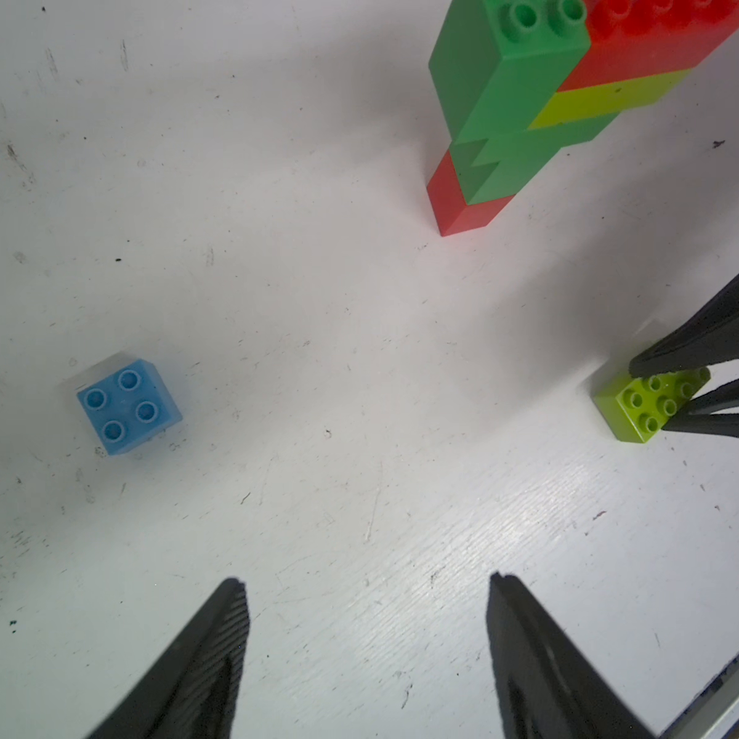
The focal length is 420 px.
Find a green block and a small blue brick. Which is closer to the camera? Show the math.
Green block: pixel (510, 47), depth ≈ 12.1 cm
Small blue brick: pixel (128, 404), depth ≈ 19.5 cm
Compare the depths: 12.1 < 19.5
Answer: green block
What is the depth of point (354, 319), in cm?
24.0
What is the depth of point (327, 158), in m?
0.249
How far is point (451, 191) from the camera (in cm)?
23.0
